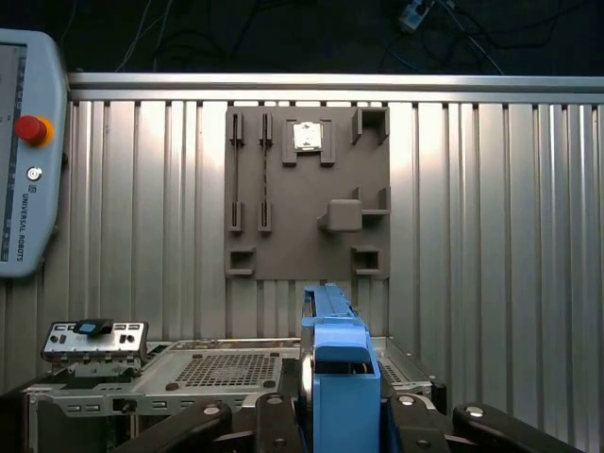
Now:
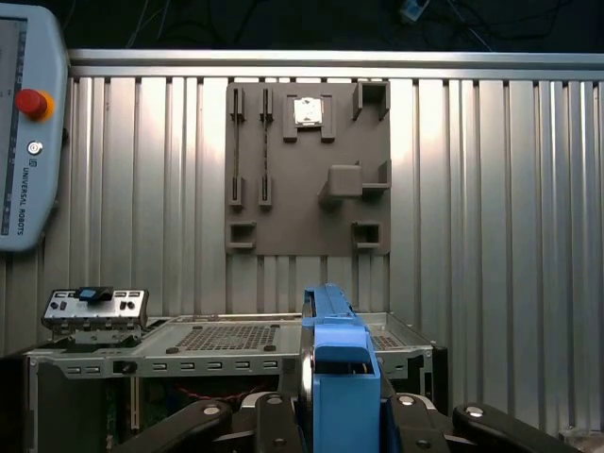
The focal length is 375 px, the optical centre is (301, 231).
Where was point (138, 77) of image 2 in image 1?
[137, 101]
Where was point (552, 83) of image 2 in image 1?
[551, 106]
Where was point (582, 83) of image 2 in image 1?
[581, 106]
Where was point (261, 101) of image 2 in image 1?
[261, 126]
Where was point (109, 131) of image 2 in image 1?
[108, 155]
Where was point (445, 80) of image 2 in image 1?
[445, 103]
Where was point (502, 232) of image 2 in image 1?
[501, 256]
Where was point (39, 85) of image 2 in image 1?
[38, 111]
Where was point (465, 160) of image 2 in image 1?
[465, 182]
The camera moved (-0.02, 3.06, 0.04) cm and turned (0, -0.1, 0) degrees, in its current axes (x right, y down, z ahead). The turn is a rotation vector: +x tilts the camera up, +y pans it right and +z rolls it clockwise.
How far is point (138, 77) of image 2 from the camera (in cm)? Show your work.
In image 1: (137, 101)
Lens distortion: small
Corrected for the turn = (137, 101) rotated by (0, 0.1, 0) degrees = (138, 101)
Disparity in y = 101 - 77 = 24 px
Pixels from centre = 101 - 231 = -130 px
Depth = (focal length * move down - pixels from centre * move ahead) / disparity = (375 * 3.06 - (-130) * 0.04) / 24 = (1147.5 - (-5.2)) / 24 = 1152.7 / 24 = 48.0 cm
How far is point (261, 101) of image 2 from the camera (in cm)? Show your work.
In image 1: (261, 126)
Lens distortion: small
Corrected for the turn = (261, 126) rotated by (0, 0.1, 0) degrees = (262, 126)
Disparity in y = 126 - 101 = 25 px
Pixels from centre = 126 - 231 = -105 px
Depth = (focal length * move down - pixels from centre * move ahead) / disparity = (375 * 3.06 - (-105) * 0.04) / 25 = (1147.5 - (-4.2)) / 25 = 1151.7 / 25 = 46.1 cm
